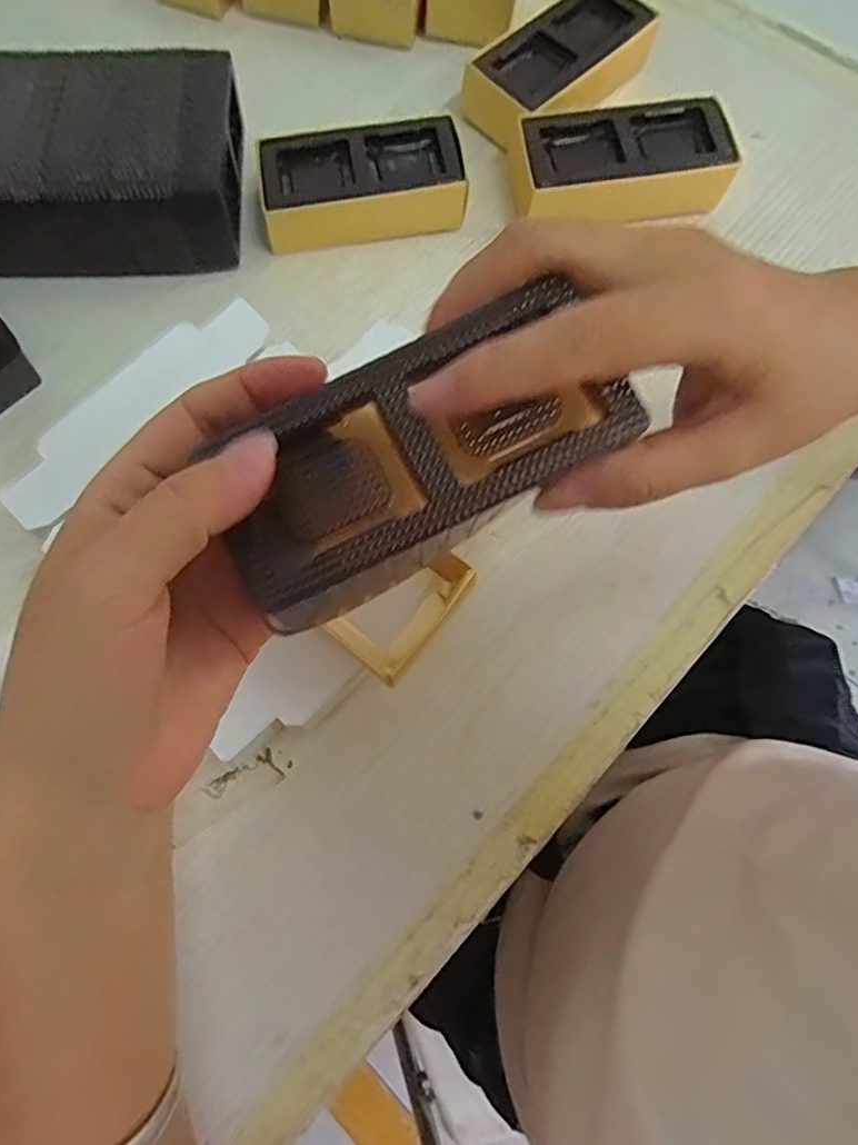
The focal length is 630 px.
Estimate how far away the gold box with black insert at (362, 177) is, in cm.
36.0
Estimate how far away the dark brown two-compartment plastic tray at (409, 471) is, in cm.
15.9
